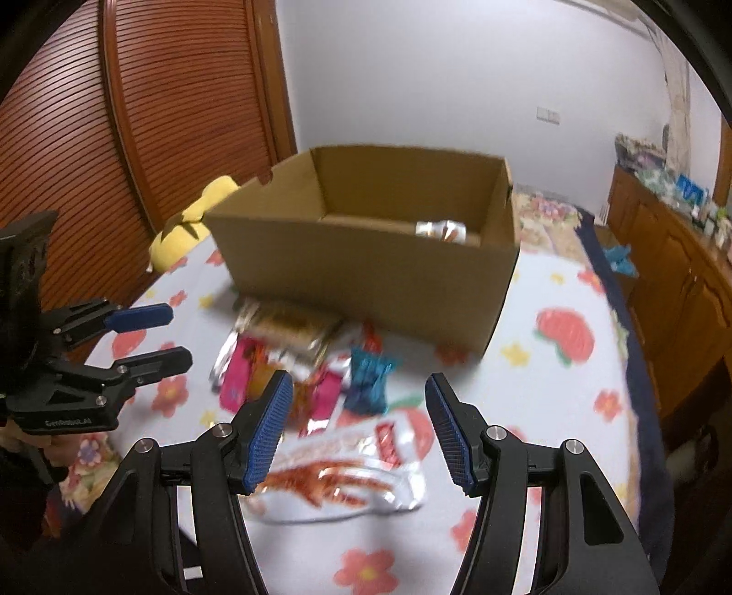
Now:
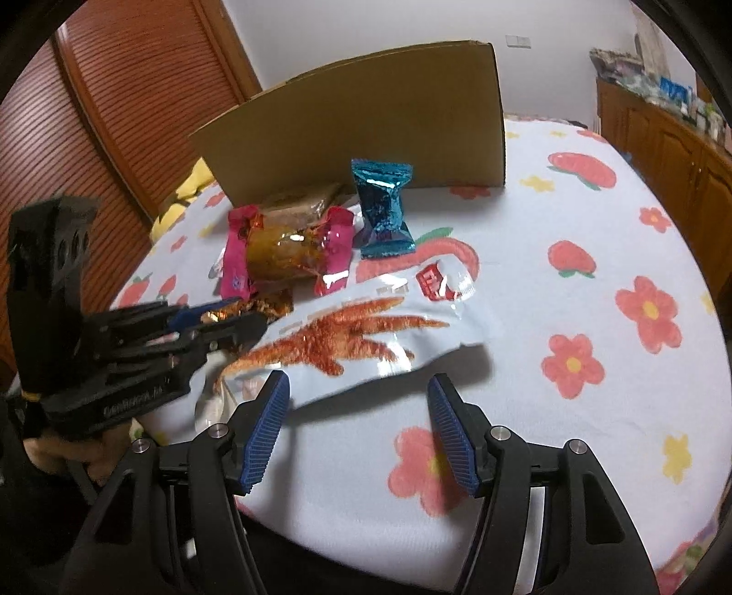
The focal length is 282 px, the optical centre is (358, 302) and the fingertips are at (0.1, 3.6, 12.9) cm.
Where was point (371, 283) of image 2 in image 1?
[346, 433]
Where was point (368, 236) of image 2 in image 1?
[352, 395]
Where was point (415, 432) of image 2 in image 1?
[358, 552]
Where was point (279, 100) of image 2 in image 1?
[297, 230]
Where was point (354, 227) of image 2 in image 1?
[341, 386]
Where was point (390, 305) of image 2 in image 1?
[356, 465]
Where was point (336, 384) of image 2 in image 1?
[311, 516]
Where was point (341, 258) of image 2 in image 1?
[326, 408]
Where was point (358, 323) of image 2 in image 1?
[333, 477]
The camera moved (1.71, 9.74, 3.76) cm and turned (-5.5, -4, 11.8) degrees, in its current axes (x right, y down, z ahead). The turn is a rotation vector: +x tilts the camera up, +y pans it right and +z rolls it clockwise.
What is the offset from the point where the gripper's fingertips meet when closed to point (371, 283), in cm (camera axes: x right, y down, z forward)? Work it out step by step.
Match in image 1: (346, 433)
Lens distortion: too large to triangulate
Depth by eye ≈ 16.0 cm
Right of the camera = (x − centre x) × depth / focal length = (371 − 358) × 16.0 / 282 = 0.7 cm
Down from the camera = (y − centre y) × depth / focal length = (283 − 302) × 16.0 / 282 = -1.1 cm
From the fingertips = (right, down, depth) − fingertips = (0.7, -1.1, 16.0) − (0.1, 3.6, 12.9) = (0.6, -4.7, 3.1) cm
If I closed now, would that point be between the fingertips? no
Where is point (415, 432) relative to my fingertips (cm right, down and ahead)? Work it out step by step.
Match in image 1: (358, 552)
Lens distortion: too large to triangulate
Depth by eye ≈ 11.5 cm
Right of the camera ≈ 2.5 cm
Down from the camera ≈ 5.8 cm
From the fingertips = (right, down, depth) − fingertips = (2.5, 5.8, 11.5) − (0.1, 3.6, 12.9) = (2.4, 2.2, -1.4) cm
If I closed now, would that point be between the fingertips? maybe
